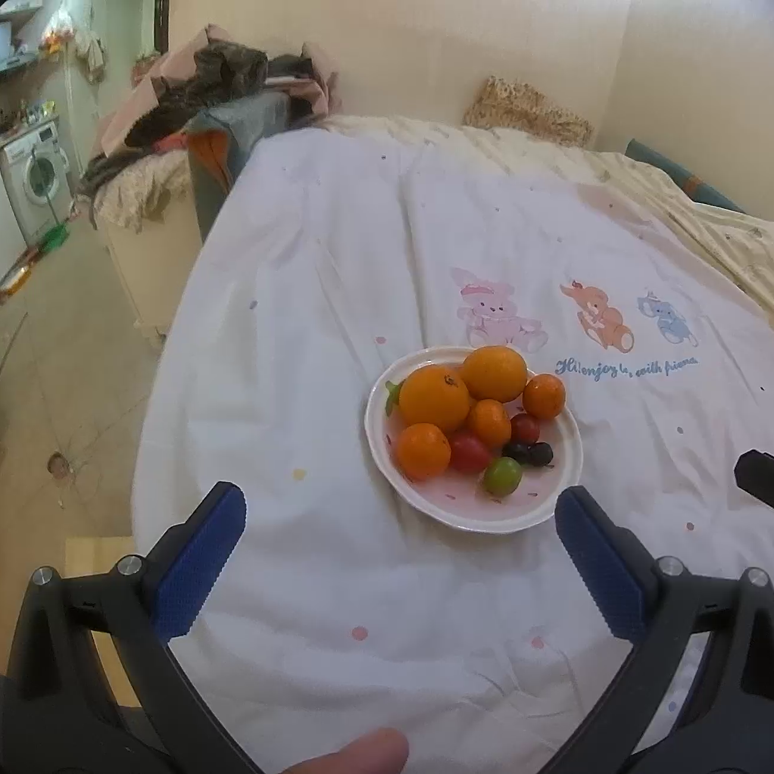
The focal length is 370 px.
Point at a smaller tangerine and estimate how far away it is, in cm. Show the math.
Location: (487, 420)
Endpoints: (473, 406), (510, 438)
Apparent size = √((510 − 473)² + (438 − 406)²) = 49 px
Physical size ≈ 4.3 cm
Depth = focal length × physical size / apparent size = 370 × 4.3 / 49 = 32.5 cm
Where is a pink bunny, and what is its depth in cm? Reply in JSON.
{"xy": [487, 310], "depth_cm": 44.5}
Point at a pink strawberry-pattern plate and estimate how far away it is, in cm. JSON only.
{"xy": [455, 498], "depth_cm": 28.5}
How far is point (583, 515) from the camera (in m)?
0.088
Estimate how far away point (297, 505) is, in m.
0.243
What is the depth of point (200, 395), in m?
0.291
